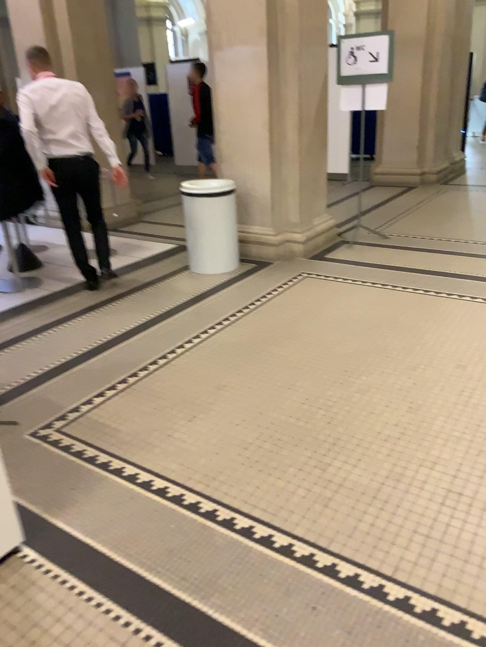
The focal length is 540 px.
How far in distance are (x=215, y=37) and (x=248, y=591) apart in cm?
426

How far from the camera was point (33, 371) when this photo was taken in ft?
10.1

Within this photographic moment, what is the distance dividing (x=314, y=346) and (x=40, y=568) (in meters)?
1.91

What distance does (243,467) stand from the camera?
2203 mm

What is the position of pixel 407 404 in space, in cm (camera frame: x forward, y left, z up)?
(257, -78, -39)

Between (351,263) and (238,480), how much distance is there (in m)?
2.91

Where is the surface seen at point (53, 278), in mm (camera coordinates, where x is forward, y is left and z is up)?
(4602, 1623, 371)

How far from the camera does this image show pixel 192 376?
2.91m

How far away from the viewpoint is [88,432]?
2.48 m

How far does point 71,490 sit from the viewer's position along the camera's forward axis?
2.12 metres

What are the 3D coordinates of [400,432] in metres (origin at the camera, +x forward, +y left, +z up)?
(2.37, -0.68, -0.48)

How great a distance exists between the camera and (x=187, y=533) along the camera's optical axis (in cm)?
189

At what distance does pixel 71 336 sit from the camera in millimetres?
3498

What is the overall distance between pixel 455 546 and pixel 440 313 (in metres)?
2.05

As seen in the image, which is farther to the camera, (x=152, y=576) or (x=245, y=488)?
(x=245, y=488)

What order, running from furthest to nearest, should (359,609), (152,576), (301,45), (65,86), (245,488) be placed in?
1. (301,45)
2. (65,86)
3. (245,488)
4. (152,576)
5. (359,609)

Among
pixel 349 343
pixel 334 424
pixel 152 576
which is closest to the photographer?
pixel 152 576

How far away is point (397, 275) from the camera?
431cm

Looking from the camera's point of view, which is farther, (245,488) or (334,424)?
(334,424)

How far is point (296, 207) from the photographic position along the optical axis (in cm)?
493

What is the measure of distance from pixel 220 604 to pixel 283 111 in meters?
3.93

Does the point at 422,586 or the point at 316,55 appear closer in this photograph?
the point at 422,586

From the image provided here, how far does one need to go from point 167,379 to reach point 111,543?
114cm
